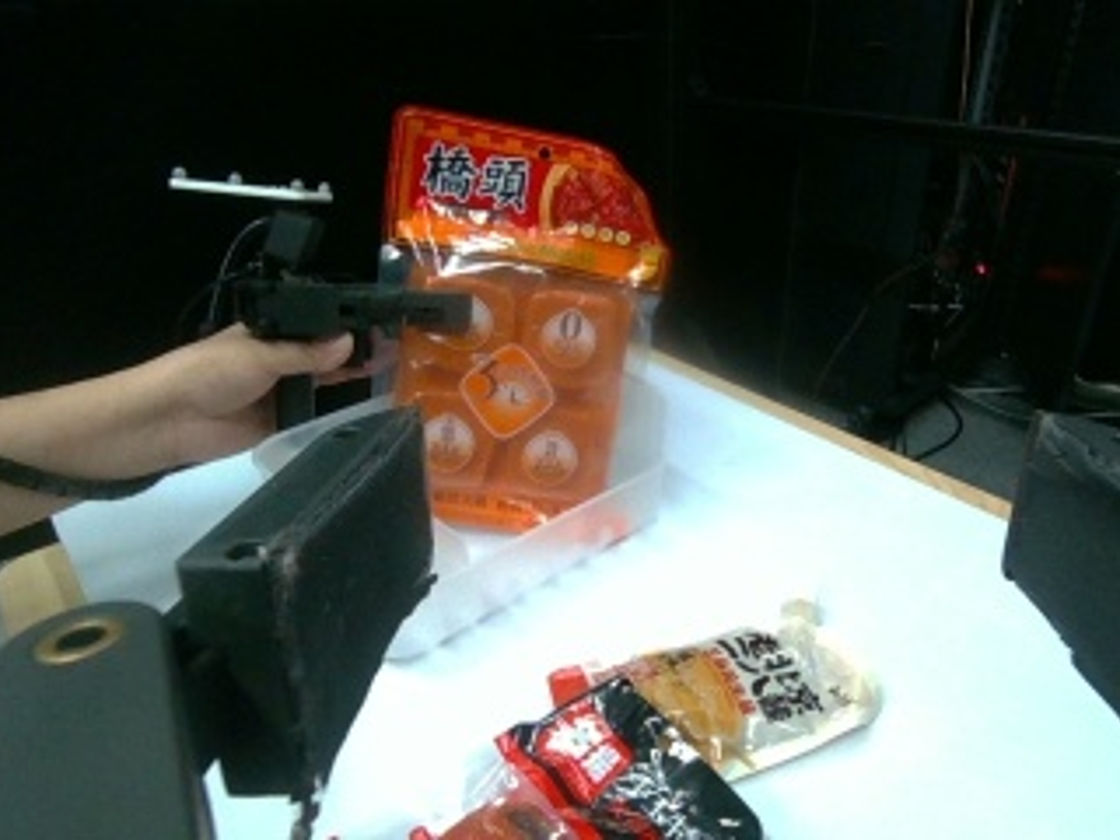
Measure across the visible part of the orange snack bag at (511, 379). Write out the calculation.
True size: about 25.9 cm
Edge pixels: (497, 525), (536, 135)
Apparent size = sqrt((536 - 497)^2 + (525 - 135)^2) = 392 px
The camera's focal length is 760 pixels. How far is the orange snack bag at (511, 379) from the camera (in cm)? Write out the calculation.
Depth = focal length * true size / apparent size = 760 * 25.9 / 392 = 50.2 cm
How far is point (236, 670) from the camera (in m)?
0.067
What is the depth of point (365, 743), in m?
0.374
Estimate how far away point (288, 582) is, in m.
0.065
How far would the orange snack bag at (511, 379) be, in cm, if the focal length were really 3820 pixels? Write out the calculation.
Depth = focal length * true size / apparent size = 3820 * 25.9 / 392 = 252.4 cm
